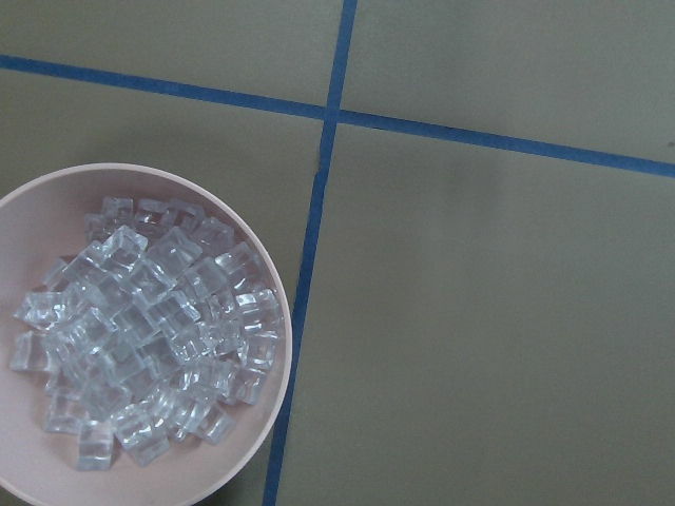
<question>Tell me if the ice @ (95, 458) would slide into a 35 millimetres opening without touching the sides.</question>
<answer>yes</answer>
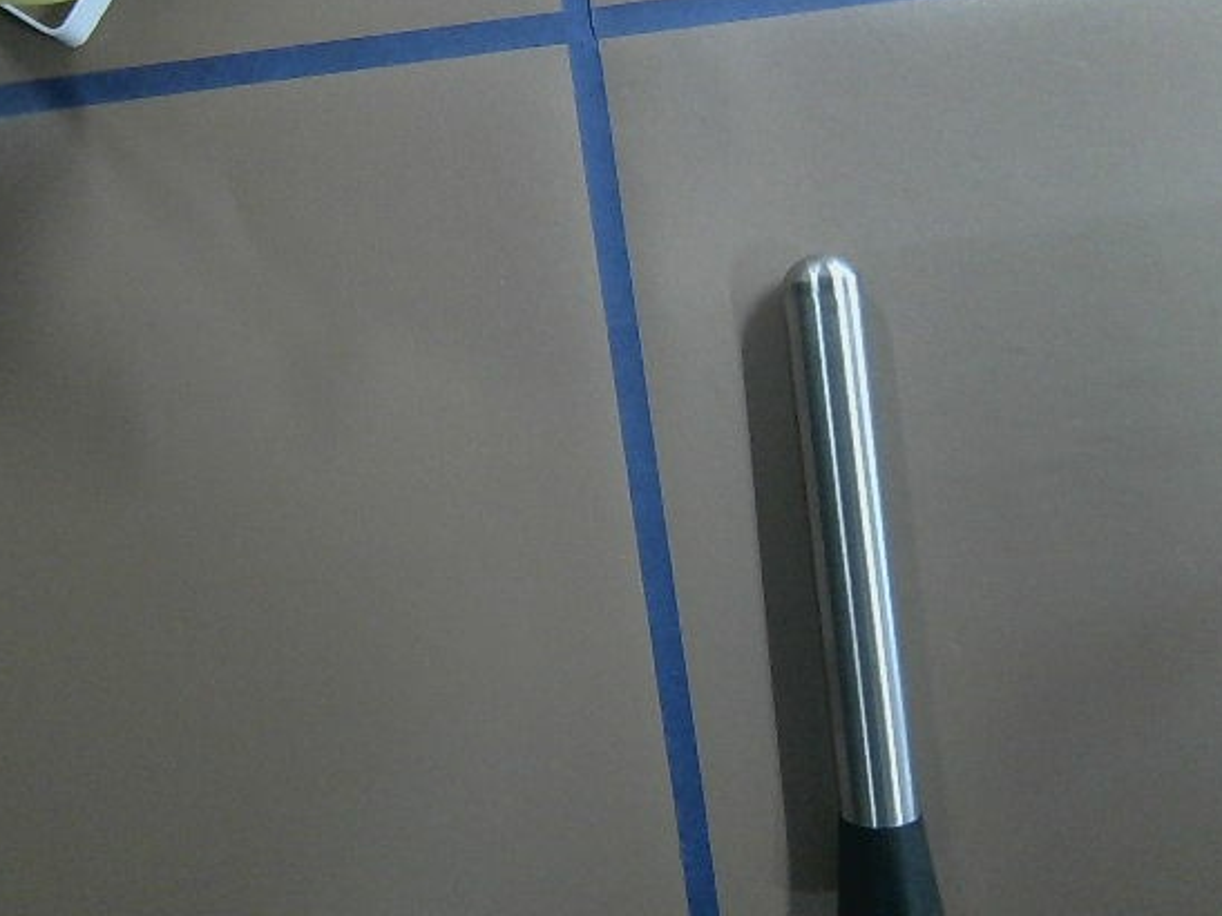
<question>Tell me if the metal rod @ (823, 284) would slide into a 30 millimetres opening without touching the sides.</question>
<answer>yes</answer>
